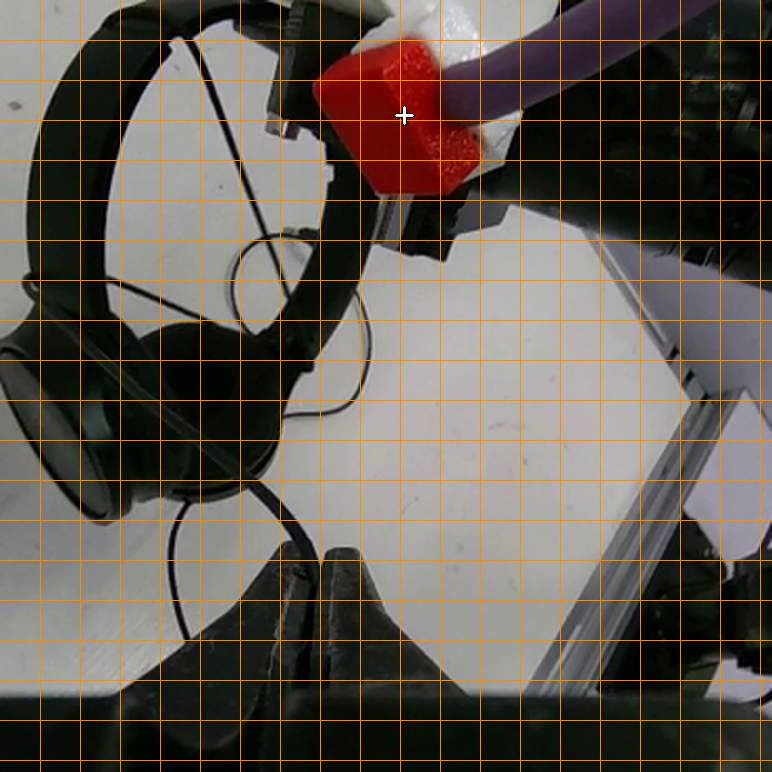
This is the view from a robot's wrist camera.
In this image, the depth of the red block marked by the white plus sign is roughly 0.106 m.
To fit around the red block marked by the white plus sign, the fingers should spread 0.014 m.
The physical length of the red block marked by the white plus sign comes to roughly 0.021 m.
